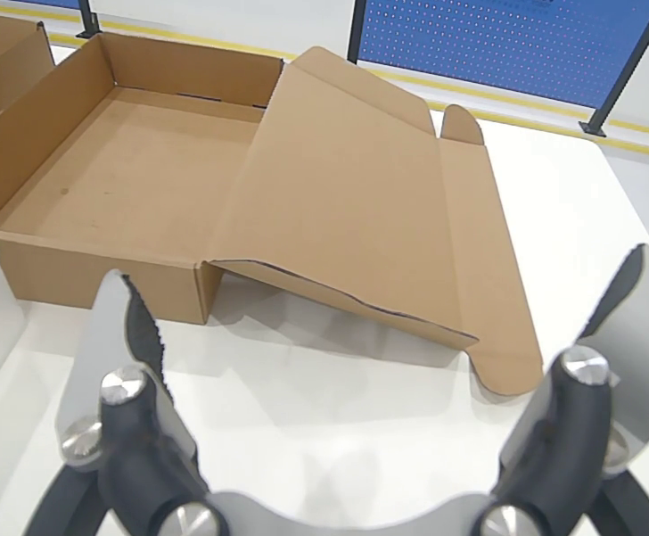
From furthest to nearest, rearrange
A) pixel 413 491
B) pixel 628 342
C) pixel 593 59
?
pixel 593 59 > pixel 413 491 > pixel 628 342

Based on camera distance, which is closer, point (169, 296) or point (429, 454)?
point (429, 454)

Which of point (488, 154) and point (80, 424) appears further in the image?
point (488, 154)

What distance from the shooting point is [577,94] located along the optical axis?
2267mm

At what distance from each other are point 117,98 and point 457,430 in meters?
0.506

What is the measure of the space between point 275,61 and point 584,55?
7.677 feet

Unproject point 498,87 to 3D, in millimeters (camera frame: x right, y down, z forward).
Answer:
(999, -1028, 2328)

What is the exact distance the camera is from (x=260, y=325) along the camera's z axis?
330 mm

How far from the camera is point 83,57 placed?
46.0 centimetres

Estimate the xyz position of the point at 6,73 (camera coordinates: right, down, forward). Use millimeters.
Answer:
(-329, -200, 441)

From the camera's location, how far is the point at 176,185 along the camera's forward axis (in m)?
0.419

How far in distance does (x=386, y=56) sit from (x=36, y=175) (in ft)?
7.465

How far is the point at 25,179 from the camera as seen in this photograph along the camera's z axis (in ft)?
1.315

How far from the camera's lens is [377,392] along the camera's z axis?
302 mm

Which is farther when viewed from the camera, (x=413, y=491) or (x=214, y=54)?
(x=214, y=54)

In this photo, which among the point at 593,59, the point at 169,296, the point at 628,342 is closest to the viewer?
the point at 628,342

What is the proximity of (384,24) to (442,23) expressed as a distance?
304 mm

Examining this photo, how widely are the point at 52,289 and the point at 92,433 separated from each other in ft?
0.901

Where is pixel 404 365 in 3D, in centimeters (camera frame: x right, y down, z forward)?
(6.0, 7.3, 31.8)

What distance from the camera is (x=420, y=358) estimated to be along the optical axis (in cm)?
32.3

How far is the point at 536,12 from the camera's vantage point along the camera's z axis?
1997 mm

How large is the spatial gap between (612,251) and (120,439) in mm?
487

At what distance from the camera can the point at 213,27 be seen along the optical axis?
2341mm
